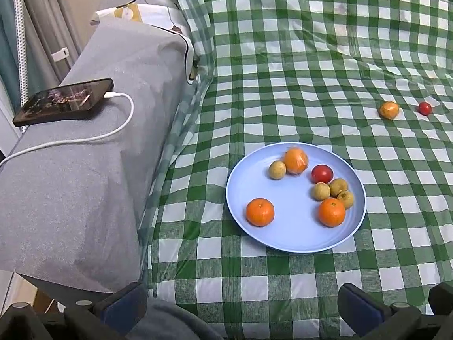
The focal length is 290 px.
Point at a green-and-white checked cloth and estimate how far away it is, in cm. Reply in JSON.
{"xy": [306, 40], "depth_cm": 60.6}
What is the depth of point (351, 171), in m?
0.417
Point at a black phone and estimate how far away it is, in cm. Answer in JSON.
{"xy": [70, 101], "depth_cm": 31.8}
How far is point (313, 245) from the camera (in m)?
0.371
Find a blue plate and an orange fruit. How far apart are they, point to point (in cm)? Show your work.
Blue plate: at (295, 229), depth ≈ 38.7 cm
Orange fruit: at (259, 209), depth ≈ 37.7 cm
Offset in the image plane ≈ 5.4 cm
Depth offset = 38.7 - 37.7 = 1.0 cm
Total distance = sqrt(offset in the image plane^2 + depth offset^2) = sqrt(5.4^2 + 1.0^2) = 5.5 cm
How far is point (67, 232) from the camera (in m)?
0.251
